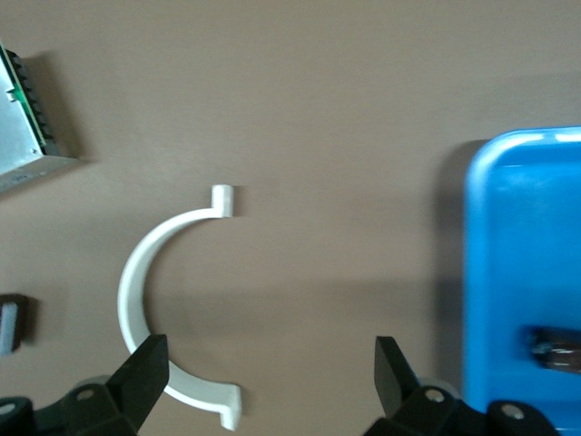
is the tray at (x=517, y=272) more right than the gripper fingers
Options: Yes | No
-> Yes
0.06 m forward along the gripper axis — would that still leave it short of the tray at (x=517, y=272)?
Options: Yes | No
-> Yes
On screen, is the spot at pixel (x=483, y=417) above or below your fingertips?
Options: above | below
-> below
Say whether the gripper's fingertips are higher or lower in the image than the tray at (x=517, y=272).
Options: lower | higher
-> lower
